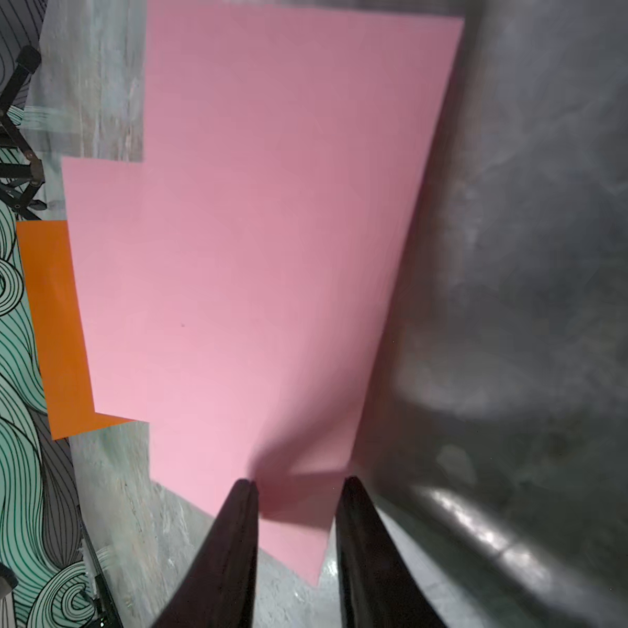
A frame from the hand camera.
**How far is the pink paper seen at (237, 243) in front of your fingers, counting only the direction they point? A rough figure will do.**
~3 centimeters.

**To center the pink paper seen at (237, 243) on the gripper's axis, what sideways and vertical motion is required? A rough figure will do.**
Left: 1 centimeter, up: 6 centimeters.

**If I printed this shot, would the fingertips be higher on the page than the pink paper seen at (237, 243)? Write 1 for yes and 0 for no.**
0.

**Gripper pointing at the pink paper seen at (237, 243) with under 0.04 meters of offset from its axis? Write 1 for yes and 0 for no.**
0

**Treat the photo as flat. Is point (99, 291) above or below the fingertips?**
Point (99, 291) appears above the fingertips in the photo.

